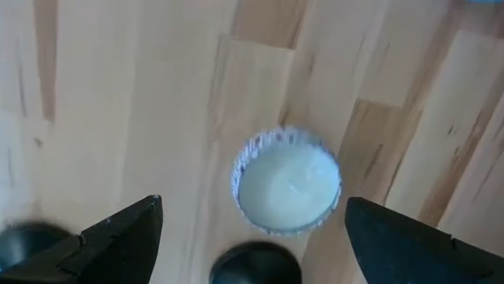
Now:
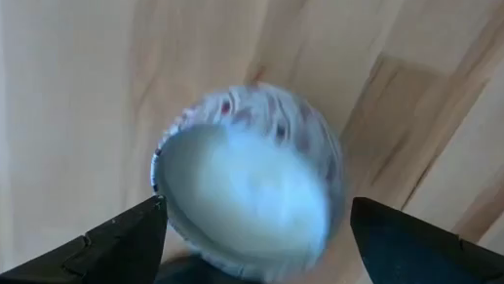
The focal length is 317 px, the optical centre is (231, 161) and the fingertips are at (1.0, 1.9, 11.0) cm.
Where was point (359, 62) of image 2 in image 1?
[345, 105]
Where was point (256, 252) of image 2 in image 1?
[299, 225]
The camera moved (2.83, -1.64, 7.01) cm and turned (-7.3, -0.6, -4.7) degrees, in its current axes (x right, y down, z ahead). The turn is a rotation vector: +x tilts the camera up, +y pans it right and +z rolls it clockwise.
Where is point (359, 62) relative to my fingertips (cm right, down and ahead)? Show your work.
Match in image 1: (345, 105)
Lens distortion: small, but the parallax is too slight for a reliable depth
Depth ≈ 11.5 cm
Right of the camera = (x - centre x) · depth / focal length = (359 - 231) · 11.5 / 317 = 4.6 cm
Down from the camera = (y - centre y) · depth / focal length = (62 - 161) · 11.5 / 317 = -3.6 cm
Offset = (right, down, depth) - fingertips = (4.6, -3.6, 11.5) - (1.0, 1.9, 11.0) = (3.6, -5.5, 0.5) cm
If I closed now, would that point be between the fingertips? no
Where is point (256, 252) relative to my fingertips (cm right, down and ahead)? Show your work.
Match in image 1: (299, 225)
Lens distortion: small
Corrected for the turn = (299, 225) rotated by (7.3, 0.6, 4.7) degrees = (297, 189)
Disparity in y = 189 - 252 = -63 px
Pixels from centre = 189 - 161 = 28 px
Depth = (focal length · move down - pixels from centre · move ahead) / disparity = (317 · (-1.64) - 28 · 7.01) / (-63) = (-519.88 - 196.28) / (-63) = -716.16 / (-63) = 11.4 cm
Right of the camera = (x - centre x) · depth / focal length = (256 - 231) · 11.4 / 317 = 0.9 cm
Down from the camera = (y - centre y) · depth / focal length = (252 - 161) · 11.4 / 317 = 3.3 cm
Offset = (right, down, depth) - fingertips = (0.9, 3.3, 11.4) - (1.0, 1.9, 11.0) = (-0.1, 1.4, 0.4) cm
If I closed now, would that point be between the fingertips? maybe
